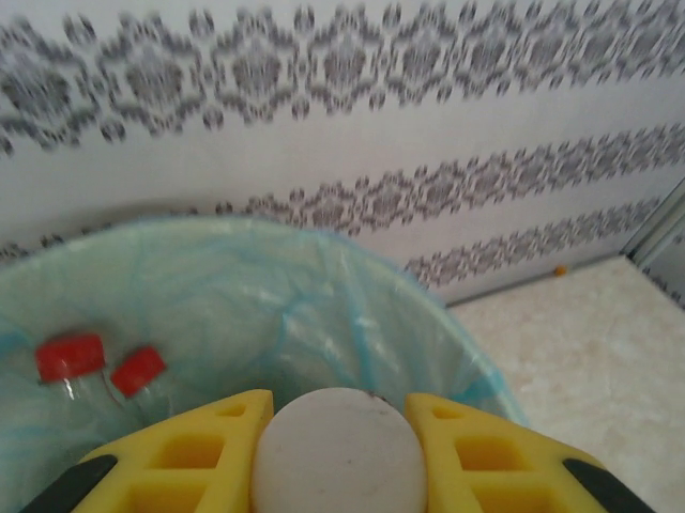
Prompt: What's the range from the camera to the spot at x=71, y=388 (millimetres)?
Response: 224 mm.

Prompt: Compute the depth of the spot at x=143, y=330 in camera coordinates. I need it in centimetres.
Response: 25.0 cm.

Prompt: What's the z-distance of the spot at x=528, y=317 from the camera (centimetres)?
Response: 57.9 cm.

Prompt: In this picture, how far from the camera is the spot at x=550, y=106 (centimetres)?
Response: 38.8 cm.

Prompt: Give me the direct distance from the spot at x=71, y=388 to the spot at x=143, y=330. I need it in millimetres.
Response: 47 mm.

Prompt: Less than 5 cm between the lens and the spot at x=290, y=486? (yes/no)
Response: No.

